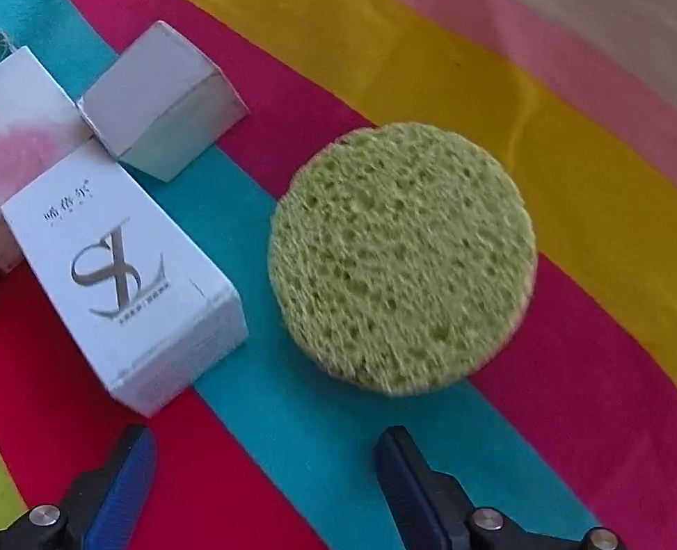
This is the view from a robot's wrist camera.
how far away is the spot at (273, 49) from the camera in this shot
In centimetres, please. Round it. 15 centimetres.
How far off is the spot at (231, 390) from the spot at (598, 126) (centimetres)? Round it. 16 centimetres.
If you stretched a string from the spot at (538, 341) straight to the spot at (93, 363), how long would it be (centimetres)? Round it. 12 centimetres.
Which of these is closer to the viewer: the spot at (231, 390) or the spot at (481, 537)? The spot at (481, 537).
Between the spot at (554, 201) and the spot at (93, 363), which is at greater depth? The spot at (554, 201).
